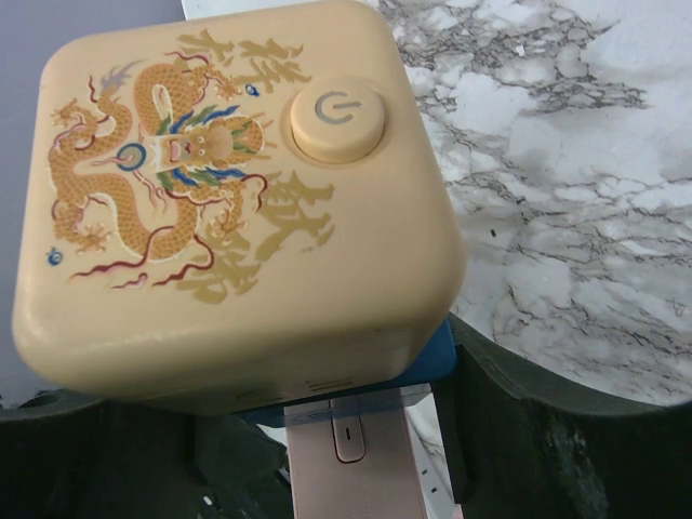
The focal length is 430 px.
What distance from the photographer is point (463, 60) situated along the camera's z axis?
1.048ft

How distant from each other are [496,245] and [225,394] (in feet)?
0.86

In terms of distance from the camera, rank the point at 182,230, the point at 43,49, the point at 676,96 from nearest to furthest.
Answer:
the point at 182,230, the point at 676,96, the point at 43,49

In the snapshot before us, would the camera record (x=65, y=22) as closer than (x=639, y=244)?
No

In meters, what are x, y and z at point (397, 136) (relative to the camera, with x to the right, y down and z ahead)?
(0.007, -0.017, 0.057)

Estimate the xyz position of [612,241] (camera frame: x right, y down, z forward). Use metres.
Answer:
(0.158, -0.012, 0.253)

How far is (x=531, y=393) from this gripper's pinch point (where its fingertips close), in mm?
86

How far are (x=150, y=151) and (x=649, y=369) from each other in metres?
0.28

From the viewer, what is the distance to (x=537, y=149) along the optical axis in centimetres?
28.3

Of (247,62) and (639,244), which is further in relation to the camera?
(639,244)

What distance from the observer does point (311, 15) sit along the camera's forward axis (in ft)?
0.21

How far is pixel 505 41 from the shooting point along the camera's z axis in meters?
0.30

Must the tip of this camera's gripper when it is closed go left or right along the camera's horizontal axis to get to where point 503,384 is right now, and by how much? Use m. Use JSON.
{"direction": "right", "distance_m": 0.033}

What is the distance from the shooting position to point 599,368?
0.833ft

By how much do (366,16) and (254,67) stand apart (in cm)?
1.9

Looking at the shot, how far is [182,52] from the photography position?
63mm

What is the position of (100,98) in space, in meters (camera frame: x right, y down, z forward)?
(-0.036, -0.024, 0.061)

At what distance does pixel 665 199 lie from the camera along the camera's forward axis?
0.778 ft

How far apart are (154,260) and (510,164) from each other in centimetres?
28.4

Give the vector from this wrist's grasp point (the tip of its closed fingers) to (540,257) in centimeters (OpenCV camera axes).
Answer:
(13.2, -2.2, 12.9)

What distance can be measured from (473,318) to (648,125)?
0.16m

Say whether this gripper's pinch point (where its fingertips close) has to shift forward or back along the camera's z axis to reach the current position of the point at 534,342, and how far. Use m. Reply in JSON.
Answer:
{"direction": "forward", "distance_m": 0.129}

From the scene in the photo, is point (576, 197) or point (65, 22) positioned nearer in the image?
point (576, 197)

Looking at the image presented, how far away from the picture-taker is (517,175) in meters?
0.29

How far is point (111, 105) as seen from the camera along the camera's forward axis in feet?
0.20

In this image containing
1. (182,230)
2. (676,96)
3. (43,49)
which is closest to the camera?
(182,230)

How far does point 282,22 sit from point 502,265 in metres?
0.26
